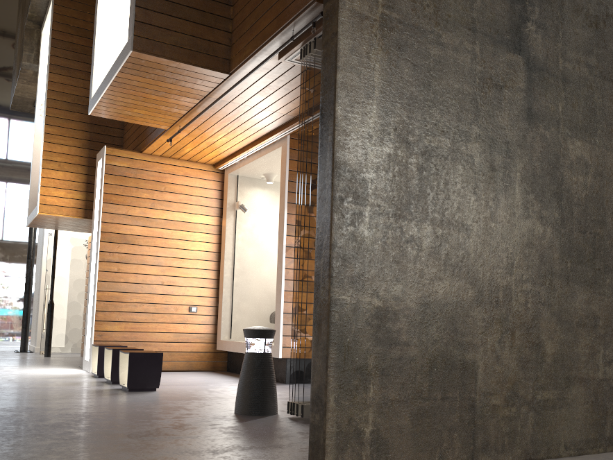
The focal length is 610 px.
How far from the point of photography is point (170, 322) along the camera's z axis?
8673mm

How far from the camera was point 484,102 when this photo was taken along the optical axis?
3.48 metres

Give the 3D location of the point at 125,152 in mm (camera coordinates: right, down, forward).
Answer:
(-2523, -1068, 8646)

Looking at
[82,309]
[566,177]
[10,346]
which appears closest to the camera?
[566,177]

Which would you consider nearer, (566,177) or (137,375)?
(566,177)

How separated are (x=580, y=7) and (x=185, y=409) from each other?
4.08 m

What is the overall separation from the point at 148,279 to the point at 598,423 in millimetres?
6346

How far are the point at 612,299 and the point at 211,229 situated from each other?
6.27 metres

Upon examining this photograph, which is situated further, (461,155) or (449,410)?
(461,155)

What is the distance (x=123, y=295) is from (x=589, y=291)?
20.7ft

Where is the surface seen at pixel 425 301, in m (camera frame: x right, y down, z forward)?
(0.61, 0.36, 3.11)

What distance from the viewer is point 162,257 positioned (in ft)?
28.7

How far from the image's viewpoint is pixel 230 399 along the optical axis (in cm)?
570

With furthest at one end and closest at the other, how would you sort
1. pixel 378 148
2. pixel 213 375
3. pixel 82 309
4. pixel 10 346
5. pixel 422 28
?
pixel 10 346 > pixel 82 309 > pixel 213 375 > pixel 422 28 > pixel 378 148

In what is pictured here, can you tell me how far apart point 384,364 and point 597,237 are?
1807 mm

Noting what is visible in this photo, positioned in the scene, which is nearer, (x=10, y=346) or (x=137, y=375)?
(x=137, y=375)

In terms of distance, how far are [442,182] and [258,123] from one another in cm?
439

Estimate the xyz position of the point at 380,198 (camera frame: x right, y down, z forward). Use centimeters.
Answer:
(36, -16, 304)

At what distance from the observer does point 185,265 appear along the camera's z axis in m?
8.87

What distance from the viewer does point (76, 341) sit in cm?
1220

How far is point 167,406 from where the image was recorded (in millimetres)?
5045

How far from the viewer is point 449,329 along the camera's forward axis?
3167 millimetres

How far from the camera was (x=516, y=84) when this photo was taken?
3.63 metres
